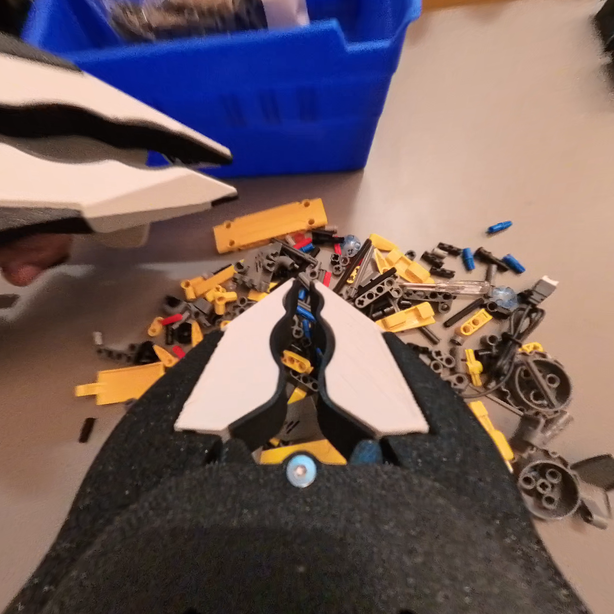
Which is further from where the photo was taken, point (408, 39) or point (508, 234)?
point (408, 39)

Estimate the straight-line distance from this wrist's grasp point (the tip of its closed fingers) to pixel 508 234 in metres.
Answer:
0.157

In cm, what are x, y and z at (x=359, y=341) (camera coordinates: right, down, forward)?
(1.8, 1.2, 9.1)

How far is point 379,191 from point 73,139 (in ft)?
0.617

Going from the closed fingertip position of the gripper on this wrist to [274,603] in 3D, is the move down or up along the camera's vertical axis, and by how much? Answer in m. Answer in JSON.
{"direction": "down", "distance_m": 0.057}

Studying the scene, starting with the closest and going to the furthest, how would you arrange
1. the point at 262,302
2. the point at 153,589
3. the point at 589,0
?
the point at 153,589 < the point at 262,302 < the point at 589,0

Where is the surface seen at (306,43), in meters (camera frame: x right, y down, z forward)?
(0.000, -0.121, 0.119)

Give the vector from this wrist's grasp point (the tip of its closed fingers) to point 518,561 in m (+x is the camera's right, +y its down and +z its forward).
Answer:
(0.034, 0.056, -0.111)

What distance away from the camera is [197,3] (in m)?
0.210

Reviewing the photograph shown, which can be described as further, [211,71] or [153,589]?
[211,71]

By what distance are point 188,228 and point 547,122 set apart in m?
0.302

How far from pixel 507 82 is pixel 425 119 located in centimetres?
7.5

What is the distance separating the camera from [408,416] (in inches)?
2.63

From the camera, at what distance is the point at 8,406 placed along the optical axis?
7.79 inches

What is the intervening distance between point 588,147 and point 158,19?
359 millimetres

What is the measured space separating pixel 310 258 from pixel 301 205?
0.154 feet

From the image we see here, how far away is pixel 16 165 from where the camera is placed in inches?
3.57

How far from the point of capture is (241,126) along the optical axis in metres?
0.168

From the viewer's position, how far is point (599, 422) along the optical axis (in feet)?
0.520

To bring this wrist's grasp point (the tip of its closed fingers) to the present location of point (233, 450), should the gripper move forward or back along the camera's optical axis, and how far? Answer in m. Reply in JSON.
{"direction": "back", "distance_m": 0.094}

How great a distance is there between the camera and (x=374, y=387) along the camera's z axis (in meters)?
0.074

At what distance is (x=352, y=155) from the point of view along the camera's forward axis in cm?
19.4

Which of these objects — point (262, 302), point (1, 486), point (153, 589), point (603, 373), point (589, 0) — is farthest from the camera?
point (589, 0)

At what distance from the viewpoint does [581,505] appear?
145 millimetres

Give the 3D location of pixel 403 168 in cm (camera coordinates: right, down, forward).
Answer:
(7.9, -11.3, 20.9)

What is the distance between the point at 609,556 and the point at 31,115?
13.96 inches
